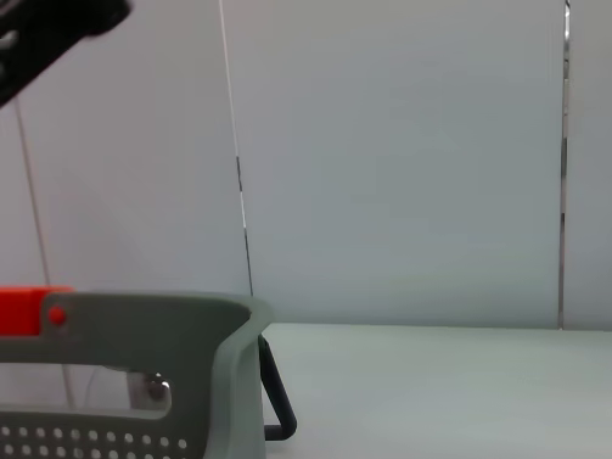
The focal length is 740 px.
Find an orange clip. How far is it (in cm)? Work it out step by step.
Location: (31, 311)
Endpoints: (35, 286), (35, 335)
Span in the image = 335 - 286 = 49 px
Actual span ~ 2.4 cm
Depth = focal length * actual span / span in the image = 740 * 2.4 / 49 = 36.2 cm
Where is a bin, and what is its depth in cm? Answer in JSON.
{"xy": [231, 402], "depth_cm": 25.9}
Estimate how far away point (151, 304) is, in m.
0.346
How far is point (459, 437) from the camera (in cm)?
60.4
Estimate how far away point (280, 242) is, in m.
0.928
